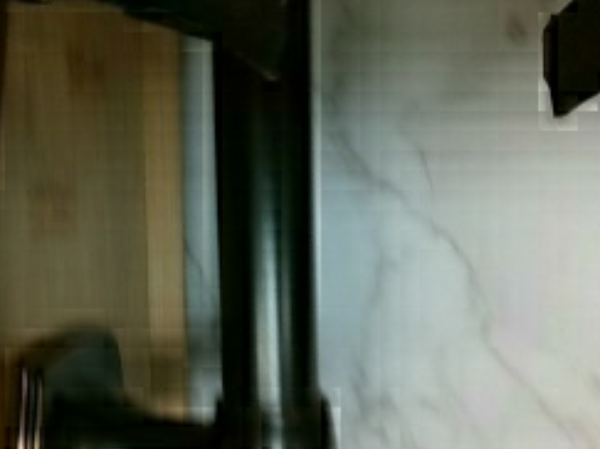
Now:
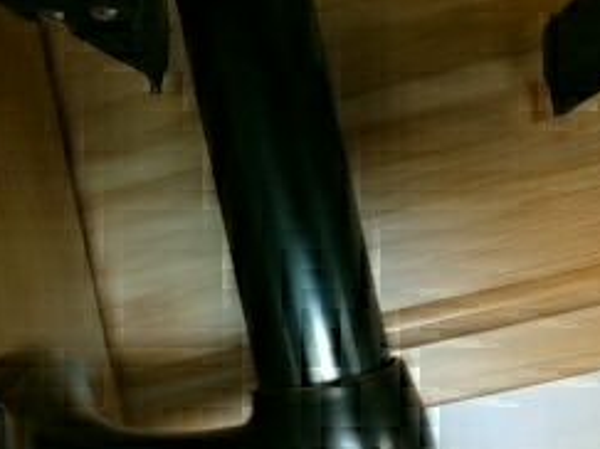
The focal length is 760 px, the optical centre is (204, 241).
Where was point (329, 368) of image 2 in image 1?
moved
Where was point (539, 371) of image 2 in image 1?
out of view
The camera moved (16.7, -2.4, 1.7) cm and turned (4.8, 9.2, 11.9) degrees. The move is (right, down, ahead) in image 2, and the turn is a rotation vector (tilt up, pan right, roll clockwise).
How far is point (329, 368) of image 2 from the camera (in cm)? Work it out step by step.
In image 1: it moved, so can't triangulate
Estimated depth ~ 10.2 cm
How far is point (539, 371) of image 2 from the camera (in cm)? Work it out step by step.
In image 1: out of view, so can't triangulate
Estimated depth ~ 18.7 cm
